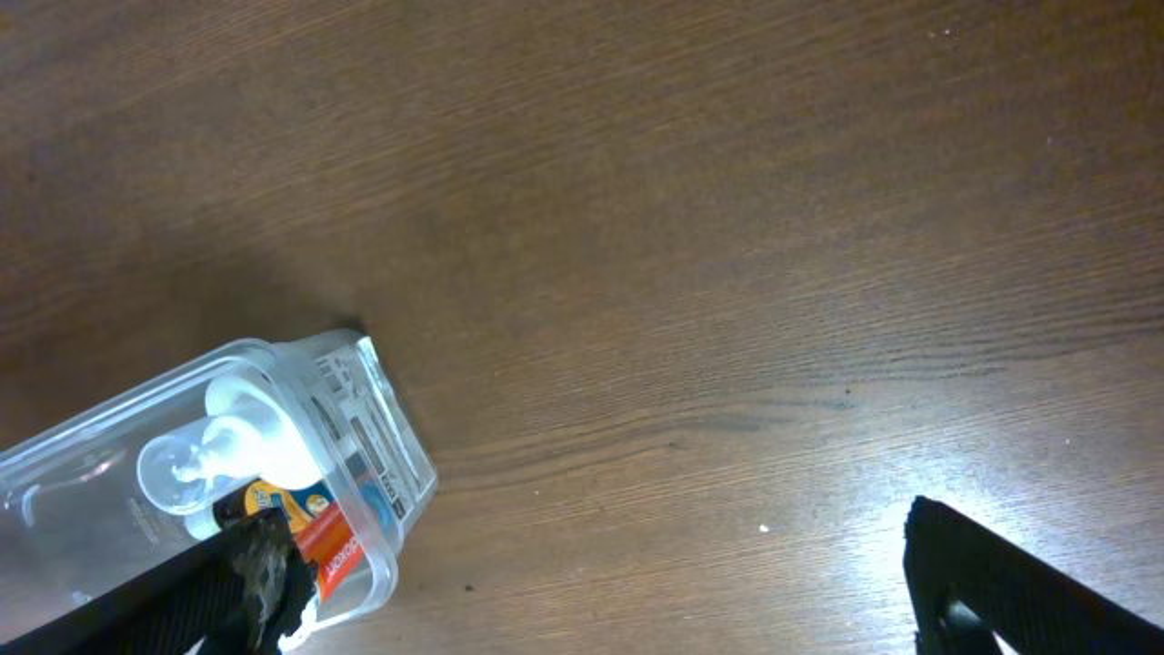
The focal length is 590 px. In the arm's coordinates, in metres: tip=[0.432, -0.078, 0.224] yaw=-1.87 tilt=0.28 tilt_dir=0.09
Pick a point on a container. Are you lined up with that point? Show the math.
Container: pixel (280, 410)
Going straight down, the gripper lands at: (625, 320)
Gap right in the picture ≈ -0.139 m
Gap up in the picture ≈ -0.026 m
Picture right, in the arm's axes = (cos(yaw), sin(yaw)) = (cos(-1.87), sin(-1.87)) = (-0.295, -0.956)
Picture up, in the arm's axes = (-sin(yaw), cos(yaw)) = (0.956, -0.295)
Move = gap right × picture right + gap up × picture up = -0.139 × (-0.295, -0.956) + (-0.026) × (0.956, -0.295) = (0.016, 0.141) m
Goal = tip + move = (0.432, -0.078) + (0.016, 0.141) = (0.448, 0.063) m
Distance to move = √(0.016² + 0.141²) = 0.142 m
Lined up (within 0.02 m)? 0.142 ≥ 0.02, so no
